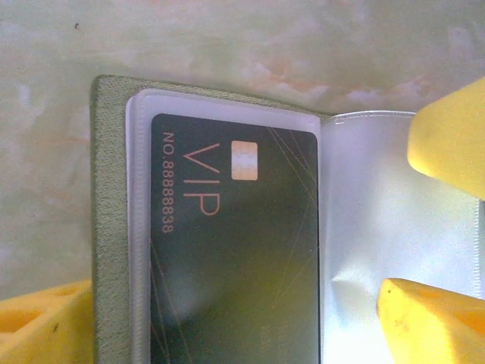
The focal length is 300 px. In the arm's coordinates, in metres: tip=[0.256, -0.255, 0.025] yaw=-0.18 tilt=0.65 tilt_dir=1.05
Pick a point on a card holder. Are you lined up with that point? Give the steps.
Card holder: pixel (110, 227)
Going straight down, the gripper lands at: (245, 274)
Error right in the image ≈ -0.039 m
Error up in the image ≈ 0.016 m
Image right, in the arm's axes = (cos(yaw), sin(yaw)) = (cos(-0.18), sin(-0.18)) = (0.984, -0.179)
Image up, in the arm's axes = (-sin(yaw), cos(yaw)) = (0.179, 0.984)
Move = error right · image right + error up · image up = -0.039 · (0.984, -0.179) + 0.016 · (0.179, 0.984) = (-0.036, 0.023) m
New position = tip + move = (0.256, -0.255) + (-0.036, 0.023) = (0.220, -0.232) m
Distance to move = √((-0.036)² + 0.023²) = 0.043 m
Lined up (within 0.02 m)? 0.043 ≥ 0.02, so no
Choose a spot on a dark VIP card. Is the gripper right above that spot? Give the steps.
Dark VIP card: pixel (235, 250)
Going straight down, the gripper lands at: (245, 274)
Error right in the image ≈ -0.007 m
Error up in the image ≈ 0.010 m
Image right, in the arm's axes = (cos(yaw), sin(yaw)) = (cos(-0.18), sin(-0.18)) = (0.984, -0.179)
Image up, in the arm's axes = (-sin(yaw), cos(yaw)) = (0.179, 0.984)
Move = error right · image right + error up · image up = -0.007 · (0.984, -0.179) + 0.010 · (0.179, 0.984) = (-0.005, 0.011) m
New position = tip + move = (0.256, -0.255) + (-0.005, 0.011) = (0.251, -0.244) m
Distance to move = √((-0.005)² + 0.011²) = 0.012 m
Lined up (within 0.02 m)? 0.012 < 0.02, so yes
